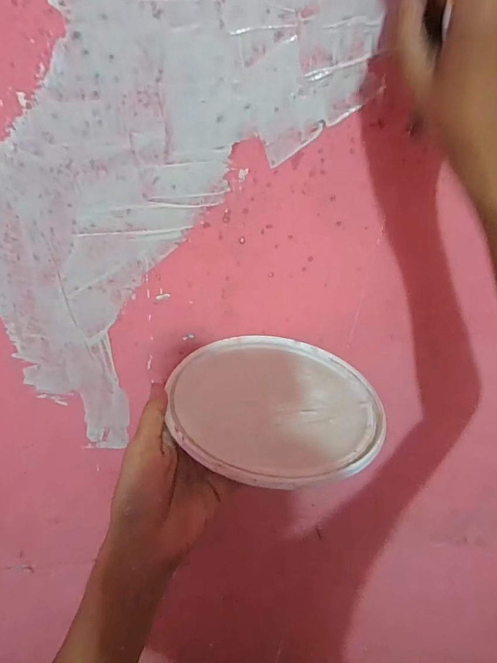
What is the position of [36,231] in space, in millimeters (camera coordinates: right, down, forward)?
(-184, -87, 377)

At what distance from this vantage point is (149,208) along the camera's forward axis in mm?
378

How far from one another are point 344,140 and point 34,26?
0.244 m

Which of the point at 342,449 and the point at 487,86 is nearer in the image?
the point at 487,86

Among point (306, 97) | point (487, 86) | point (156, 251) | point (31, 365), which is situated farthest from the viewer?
point (31, 365)

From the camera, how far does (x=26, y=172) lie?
0.354 m

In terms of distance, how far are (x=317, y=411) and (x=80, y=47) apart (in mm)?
326

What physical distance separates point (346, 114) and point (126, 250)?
0.732 ft

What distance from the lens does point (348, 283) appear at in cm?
43.5

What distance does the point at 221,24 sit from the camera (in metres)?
0.318

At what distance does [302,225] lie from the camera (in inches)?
15.76

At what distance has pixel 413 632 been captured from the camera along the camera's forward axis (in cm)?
62.4

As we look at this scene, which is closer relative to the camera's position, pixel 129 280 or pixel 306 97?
pixel 306 97

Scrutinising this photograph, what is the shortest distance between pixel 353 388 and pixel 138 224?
24.2 cm

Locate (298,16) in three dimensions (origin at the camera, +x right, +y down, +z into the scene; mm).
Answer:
(37, -234, 322)

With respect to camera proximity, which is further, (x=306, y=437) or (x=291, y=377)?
(x=291, y=377)

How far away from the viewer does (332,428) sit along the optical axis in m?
0.331

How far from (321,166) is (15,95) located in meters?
0.245

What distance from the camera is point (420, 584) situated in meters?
0.637

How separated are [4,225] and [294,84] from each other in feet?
0.882

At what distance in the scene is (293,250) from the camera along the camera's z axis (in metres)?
0.412

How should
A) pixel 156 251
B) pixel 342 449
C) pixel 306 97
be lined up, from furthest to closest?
pixel 156 251
pixel 306 97
pixel 342 449

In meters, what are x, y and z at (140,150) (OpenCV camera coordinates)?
(-0.088, -0.148, 0.354)
